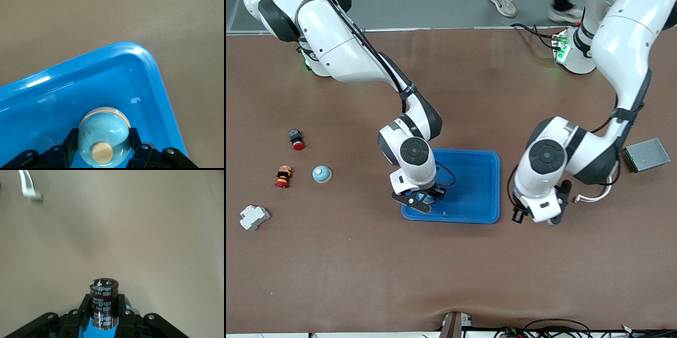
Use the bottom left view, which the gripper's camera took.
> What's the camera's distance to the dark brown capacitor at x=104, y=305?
I'd estimate 12.8cm.
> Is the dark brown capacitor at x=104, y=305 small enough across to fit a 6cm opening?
Yes
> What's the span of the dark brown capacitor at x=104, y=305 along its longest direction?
Around 5.1cm, longest side.
